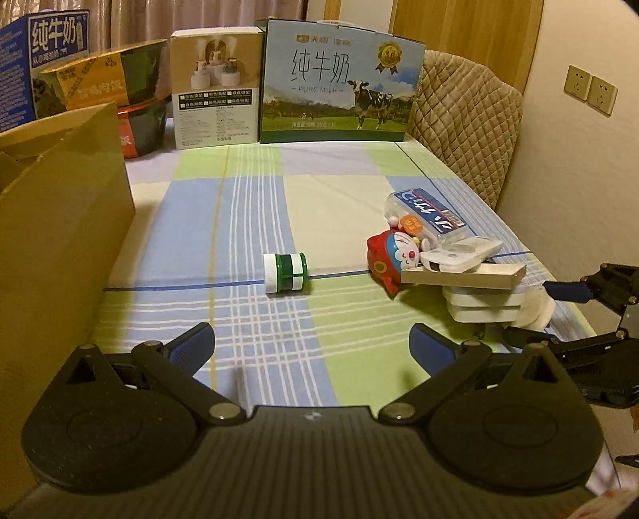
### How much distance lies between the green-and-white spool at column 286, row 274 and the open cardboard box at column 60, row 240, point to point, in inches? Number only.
6.5

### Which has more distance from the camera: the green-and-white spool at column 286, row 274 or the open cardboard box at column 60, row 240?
green-and-white spool

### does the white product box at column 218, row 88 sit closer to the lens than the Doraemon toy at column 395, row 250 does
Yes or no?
no

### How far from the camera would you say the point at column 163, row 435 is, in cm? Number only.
4.7

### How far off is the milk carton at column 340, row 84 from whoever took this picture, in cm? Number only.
41.1

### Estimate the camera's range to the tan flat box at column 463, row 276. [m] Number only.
0.186

